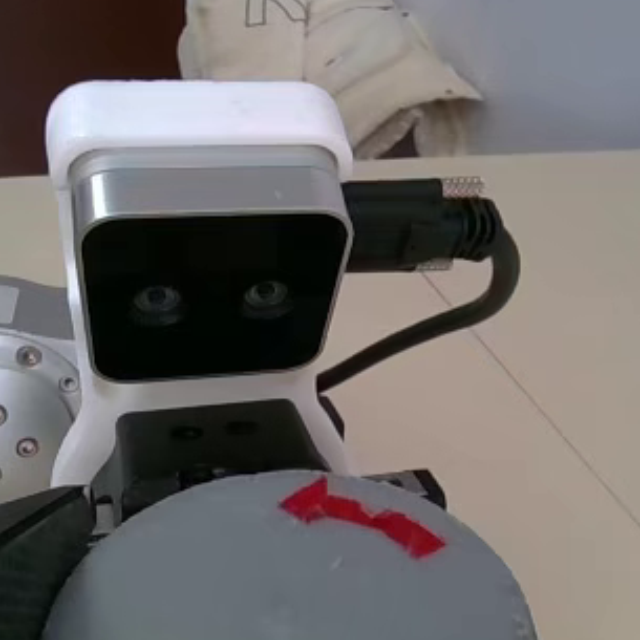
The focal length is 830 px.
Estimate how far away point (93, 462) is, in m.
0.162
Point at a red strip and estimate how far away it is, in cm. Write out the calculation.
Location: (311, 504)
Endpoints: (297, 492), (430, 553)
Span in pixels = sqrt((430 - 297)^2 + (553 - 492)^2) = 146 px
Actual span ≈ 1.7 cm
Distance from the camera = focal length * actual span / span in pixels = 830 * 1.7 / 146 = 9.7 cm
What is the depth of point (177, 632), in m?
0.078
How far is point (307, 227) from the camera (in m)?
0.122
